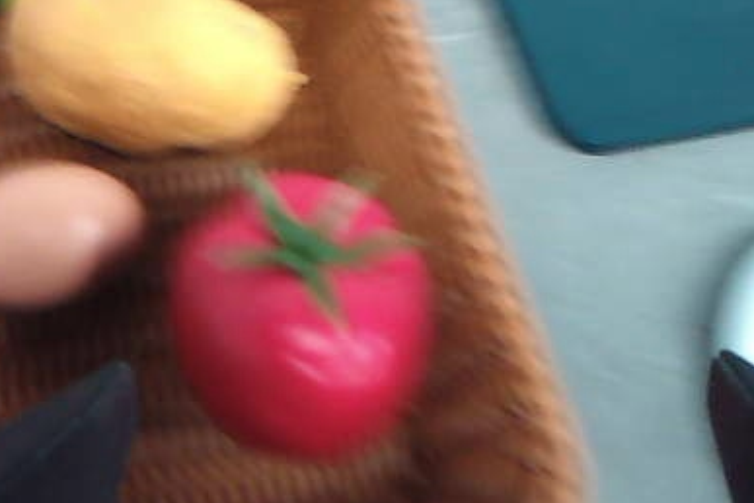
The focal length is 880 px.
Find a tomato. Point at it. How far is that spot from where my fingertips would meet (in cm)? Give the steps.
Where the fingertips would meet: pixel (432, 381), depth: about 12.3 cm
Tomato: pixel (301, 299), depth: about 23.8 cm
Ahead = object depth - fingertip depth = 23.8 - 12.3 = 11.5 cm
Right of the fingertips: about -3.5 cm
Down from the fingertips: about 0.6 cm
Straight-line distance = sqrt(ahead^2 + right^2 + down^2) = sqrt(11.5^2 + (-3.5)^2 + 0.6^2) = 12.0 cm
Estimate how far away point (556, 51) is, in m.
0.408
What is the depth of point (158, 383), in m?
0.290
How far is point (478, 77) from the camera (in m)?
0.396
